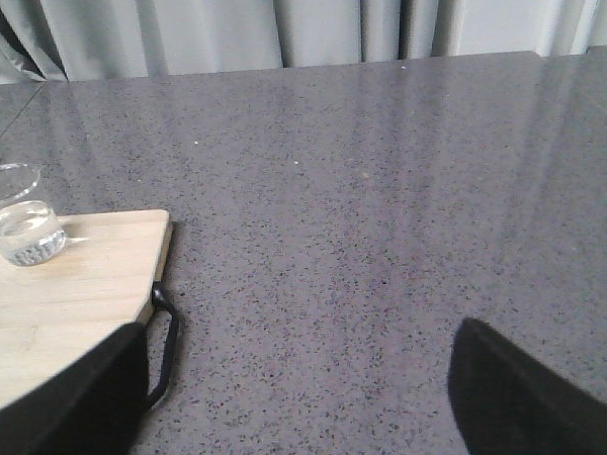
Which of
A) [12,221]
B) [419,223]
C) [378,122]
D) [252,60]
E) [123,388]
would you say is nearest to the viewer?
[123,388]

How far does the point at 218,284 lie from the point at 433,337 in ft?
0.513

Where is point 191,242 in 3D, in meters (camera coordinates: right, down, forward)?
(-0.091, 0.012, 0.405)

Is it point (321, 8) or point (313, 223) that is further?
point (321, 8)

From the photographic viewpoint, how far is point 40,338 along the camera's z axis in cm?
31.2

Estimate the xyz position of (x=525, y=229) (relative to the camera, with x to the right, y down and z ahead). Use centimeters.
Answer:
(17.9, 0.1, 40.0)

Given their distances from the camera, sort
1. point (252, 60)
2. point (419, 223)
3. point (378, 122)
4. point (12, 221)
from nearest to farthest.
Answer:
1. point (12, 221)
2. point (419, 223)
3. point (378, 122)
4. point (252, 60)

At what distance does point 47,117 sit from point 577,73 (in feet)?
2.147

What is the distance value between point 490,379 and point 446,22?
2.242 ft

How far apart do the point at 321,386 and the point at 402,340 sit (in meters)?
0.062

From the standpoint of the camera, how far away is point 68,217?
410mm

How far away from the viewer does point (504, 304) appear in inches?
13.39

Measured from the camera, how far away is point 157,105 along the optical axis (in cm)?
61.0

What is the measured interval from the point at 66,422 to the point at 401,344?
0.266 metres

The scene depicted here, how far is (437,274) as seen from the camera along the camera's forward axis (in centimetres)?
36.4

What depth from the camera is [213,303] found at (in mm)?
351

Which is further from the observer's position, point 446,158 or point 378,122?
point 378,122

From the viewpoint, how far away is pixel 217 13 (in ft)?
2.094

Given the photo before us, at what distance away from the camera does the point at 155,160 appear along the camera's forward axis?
51.0cm

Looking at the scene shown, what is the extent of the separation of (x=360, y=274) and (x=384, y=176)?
0.135 metres

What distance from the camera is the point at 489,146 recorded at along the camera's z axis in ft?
1.647

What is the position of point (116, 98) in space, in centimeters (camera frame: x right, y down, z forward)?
(-23.6, -16.3, 63.0)

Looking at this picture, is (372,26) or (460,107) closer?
(460,107)
